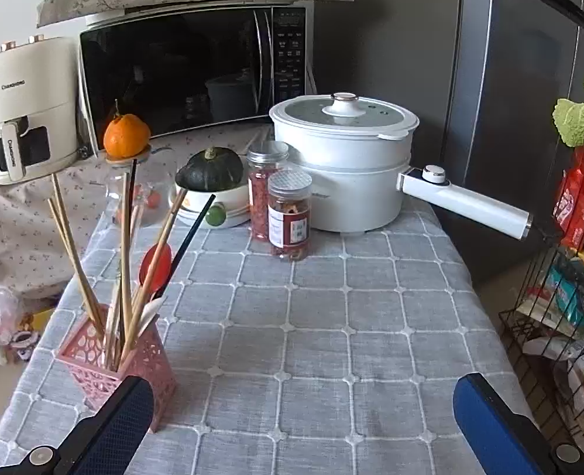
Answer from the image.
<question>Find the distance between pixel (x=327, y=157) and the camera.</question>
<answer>48.9cm</answer>
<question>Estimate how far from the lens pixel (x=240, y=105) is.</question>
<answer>71.1cm</answer>
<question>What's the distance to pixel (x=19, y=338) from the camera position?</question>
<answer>65.9cm</answer>
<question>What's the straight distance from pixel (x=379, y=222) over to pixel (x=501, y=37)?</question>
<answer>41.6cm</answer>
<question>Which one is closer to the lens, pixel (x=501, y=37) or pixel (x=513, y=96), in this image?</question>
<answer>pixel (x=501, y=37)</answer>
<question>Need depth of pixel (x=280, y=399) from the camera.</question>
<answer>33.4cm</answer>
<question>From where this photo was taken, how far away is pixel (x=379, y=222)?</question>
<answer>56.3cm</answer>
